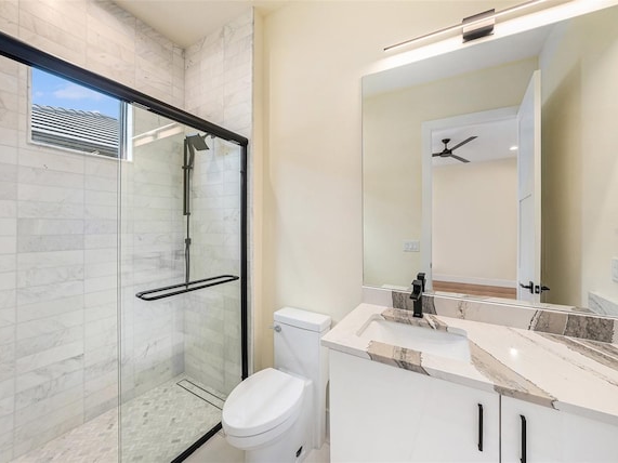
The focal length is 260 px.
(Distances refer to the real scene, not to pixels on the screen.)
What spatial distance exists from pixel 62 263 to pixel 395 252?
1973 mm

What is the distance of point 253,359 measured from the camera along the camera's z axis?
1.80m

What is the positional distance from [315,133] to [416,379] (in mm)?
1375

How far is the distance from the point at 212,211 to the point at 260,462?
1446mm

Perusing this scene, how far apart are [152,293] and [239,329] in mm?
629

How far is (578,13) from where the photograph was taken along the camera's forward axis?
1057mm

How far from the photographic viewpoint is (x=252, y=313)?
5.93ft

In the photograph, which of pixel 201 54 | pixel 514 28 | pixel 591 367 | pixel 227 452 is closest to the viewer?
pixel 591 367

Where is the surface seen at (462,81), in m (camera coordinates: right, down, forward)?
(0.75, -0.73, 1.27)

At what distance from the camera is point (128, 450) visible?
1.37 metres

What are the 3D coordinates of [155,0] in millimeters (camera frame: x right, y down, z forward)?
(-991, -1491, 1679)

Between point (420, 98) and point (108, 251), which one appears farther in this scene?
point (108, 251)

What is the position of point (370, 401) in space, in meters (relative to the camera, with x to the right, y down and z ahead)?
(0.22, 0.61, 0.93)

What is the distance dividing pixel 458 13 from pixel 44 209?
2.44 meters

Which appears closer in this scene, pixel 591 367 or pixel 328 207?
pixel 591 367

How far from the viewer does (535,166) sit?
1142 millimetres

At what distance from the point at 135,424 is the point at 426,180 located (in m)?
2.08

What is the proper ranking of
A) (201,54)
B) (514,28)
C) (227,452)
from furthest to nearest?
(201,54), (227,452), (514,28)

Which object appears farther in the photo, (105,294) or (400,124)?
(105,294)

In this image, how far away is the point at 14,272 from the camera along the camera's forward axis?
1.40 meters

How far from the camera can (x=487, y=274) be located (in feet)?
4.22

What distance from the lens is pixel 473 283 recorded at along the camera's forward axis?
1289mm

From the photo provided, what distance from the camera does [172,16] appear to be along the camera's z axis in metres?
1.81
